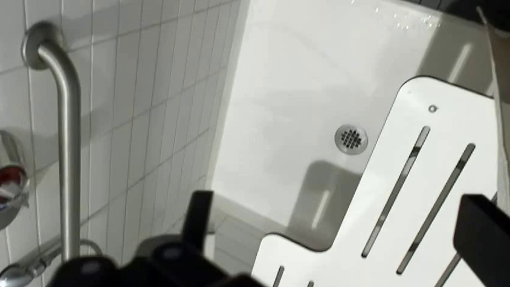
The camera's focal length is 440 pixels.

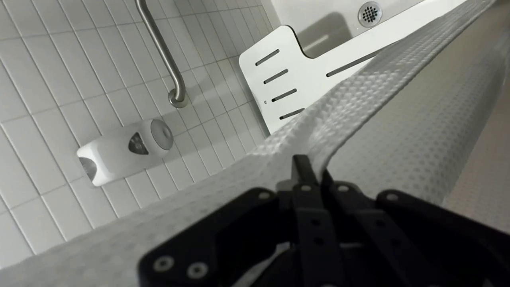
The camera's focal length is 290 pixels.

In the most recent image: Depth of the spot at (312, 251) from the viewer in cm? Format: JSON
{"estimate_cm": 8.3}

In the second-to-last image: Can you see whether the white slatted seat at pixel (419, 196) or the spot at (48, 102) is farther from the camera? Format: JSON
{"estimate": "white slatted seat at pixel (419, 196)"}

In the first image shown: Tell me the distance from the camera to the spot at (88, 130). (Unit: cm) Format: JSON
{"estimate_cm": 91.2}

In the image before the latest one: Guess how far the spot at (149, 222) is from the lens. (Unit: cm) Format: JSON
{"estimate_cm": 138.4}

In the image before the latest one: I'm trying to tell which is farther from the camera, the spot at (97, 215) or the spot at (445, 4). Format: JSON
{"estimate": "spot at (445, 4)"}

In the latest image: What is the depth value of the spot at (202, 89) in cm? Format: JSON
{"estimate_cm": 126.8}

